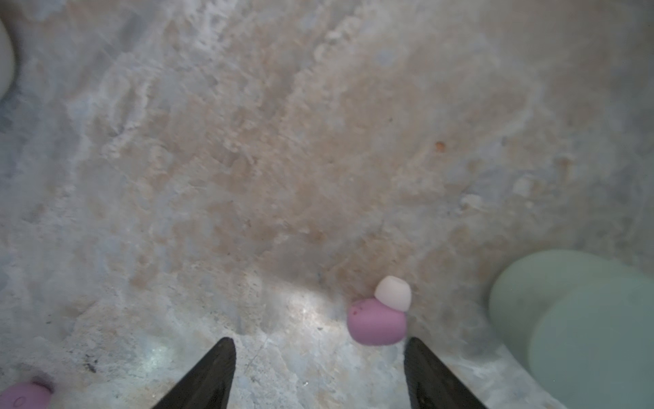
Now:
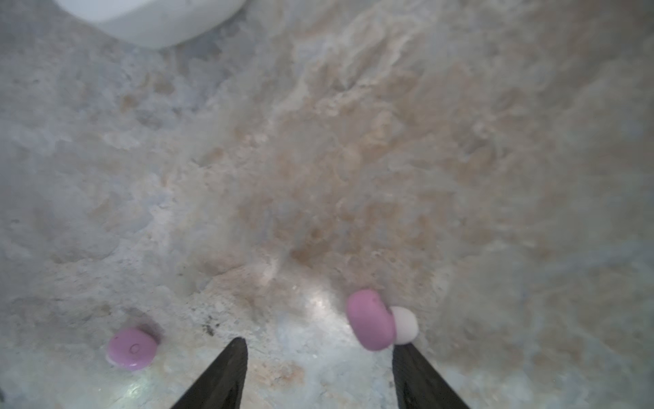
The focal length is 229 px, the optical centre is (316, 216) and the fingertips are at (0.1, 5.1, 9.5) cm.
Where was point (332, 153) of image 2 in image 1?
[128, 188]
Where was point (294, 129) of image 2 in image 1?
[92, 175]
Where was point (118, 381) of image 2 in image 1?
out of view
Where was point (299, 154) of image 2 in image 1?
[104, 195]
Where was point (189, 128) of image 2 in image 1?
[11, 192]
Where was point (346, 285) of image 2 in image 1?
[183, 299]
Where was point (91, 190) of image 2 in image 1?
out of view
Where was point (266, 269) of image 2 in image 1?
[116, 301]
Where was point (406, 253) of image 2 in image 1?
[217, 260]
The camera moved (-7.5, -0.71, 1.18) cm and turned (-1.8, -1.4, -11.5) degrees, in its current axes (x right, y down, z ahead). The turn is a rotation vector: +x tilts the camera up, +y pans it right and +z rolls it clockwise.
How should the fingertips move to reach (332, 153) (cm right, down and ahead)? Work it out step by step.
In image 1: (128, 188)
Lens distortion: small
Corrected for the turn = (128, 188) rotated by (1.8, 1.4, 11.5) degrees = (146, 145)
Disparity in x = 146 - 332 = -186 px
Pixels from centre = 146 - 316 = -170 px
Depth = (focal length × move right - pixels from centre × move ahead) / disparity = (229 × (-7.5) - (-170) × 1.18) / (-186) = (-1717.5 - (-200.6)) / (-186) = -1516.9 / (-186) = 8.2 cm
Right of the camera ≈ 0.6 cm
Down from the camera ≈ -2.1 cm
Offset = (right, down, depth) - fingertips = (0.6, -2.1, 8.2) - (0.1, 5.1, 9.5) = (0.5, -7.2, -1.3) cm
Is that point where the fingertips would close? no
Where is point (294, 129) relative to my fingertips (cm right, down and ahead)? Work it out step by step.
In image 1: (92, 175)
Lens distortion: small
Corrected for the turn = (92, 175) rotated by (1.8, 1.4, 11.5) degrees = (114, 126)
Disparity in x = 114 - 294 = -180 px
Pixels from centre = 114 - 316 = -202 px
Depth = (focal length × move right - pixels from centre × move ahead) / disparity = (229 × (-7.5) - (-202) × 1.18) / (-180) = (-1717.5 - (-238.36)) / (-180) = -1479.14 / (-180) = 8.2 cm
Right of the camera ≈ -0.8 cm
Down from the camera ≈ -2.9 cm
Offset = (right, down, depth) - fingertips = (-0.8, -2.9, 8.2) - (0.1, 5.1, 9.5) = (-0.9, -8.0, -1.3) cm
Is that point where the fingertips would close? no
